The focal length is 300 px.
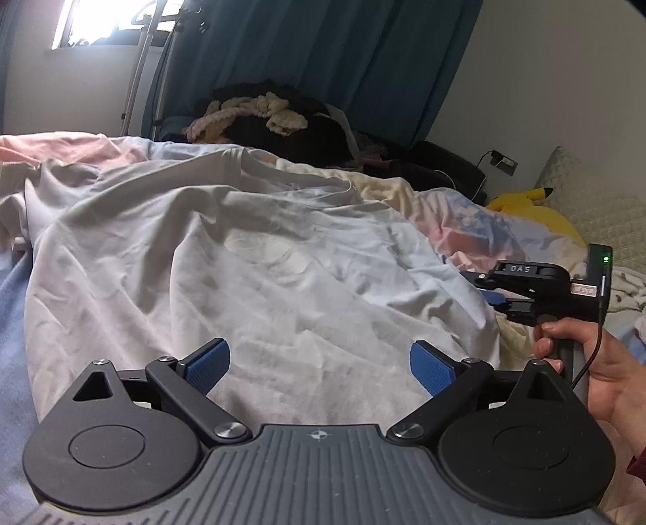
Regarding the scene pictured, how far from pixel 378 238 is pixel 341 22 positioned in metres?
1.493

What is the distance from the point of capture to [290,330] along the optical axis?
0.721 feet

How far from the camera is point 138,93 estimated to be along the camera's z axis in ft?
3.103

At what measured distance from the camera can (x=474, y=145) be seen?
154.2cm

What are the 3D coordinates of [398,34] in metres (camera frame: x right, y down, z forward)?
(0.456, -1.378, 1.321)

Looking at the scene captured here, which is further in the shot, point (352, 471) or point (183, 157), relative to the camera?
point (183, 157)

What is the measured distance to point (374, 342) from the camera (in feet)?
0.750

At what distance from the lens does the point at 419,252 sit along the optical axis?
1.324ft

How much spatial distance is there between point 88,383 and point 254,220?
27.7cm

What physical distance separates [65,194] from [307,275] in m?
0.266

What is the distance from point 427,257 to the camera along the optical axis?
1.314ft

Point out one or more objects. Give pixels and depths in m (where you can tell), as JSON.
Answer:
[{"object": "yellow plush toy", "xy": [529, 206], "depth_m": 0.881}, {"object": "pale grey t-shirt", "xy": [250, 275], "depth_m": 0.253}, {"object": "quilted pillow", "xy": [597, 210]}]

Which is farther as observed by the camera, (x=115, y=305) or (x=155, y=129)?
(x=155, y=129)

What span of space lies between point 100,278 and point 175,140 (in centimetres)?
110.0

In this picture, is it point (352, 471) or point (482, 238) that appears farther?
point (482, 238)

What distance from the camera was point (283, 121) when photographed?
3.670 ft

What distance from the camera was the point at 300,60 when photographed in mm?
1290

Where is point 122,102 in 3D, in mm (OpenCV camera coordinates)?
(-961, -821, 1064)
